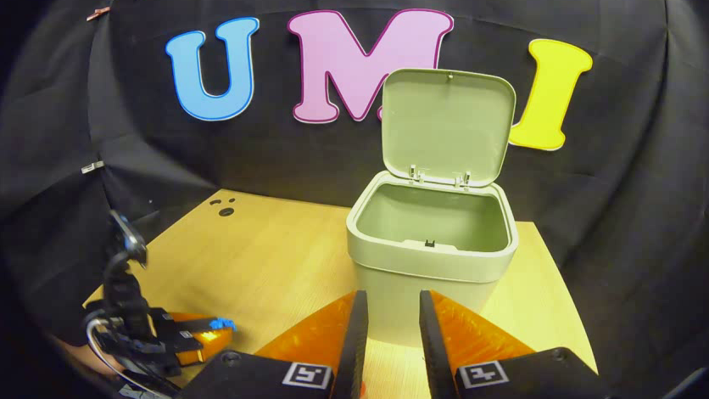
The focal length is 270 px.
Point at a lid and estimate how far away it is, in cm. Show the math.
Position in the image: (449, 108)
Edge pixels: (382, 120), (508, 133)
Size in pixels = √((508 − 382)² + (133 − 120)²) = 127 px
Physical size ≈ 18.5 cm
Depth = focal length × physical size ÷ size in pixels = 270 × 18.5 ÷ 127 = 39.3 cm
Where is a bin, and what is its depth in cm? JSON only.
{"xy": [430, 222], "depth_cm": 48.1}
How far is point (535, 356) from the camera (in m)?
0.065
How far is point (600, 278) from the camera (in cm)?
55.2
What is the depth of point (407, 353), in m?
0.351
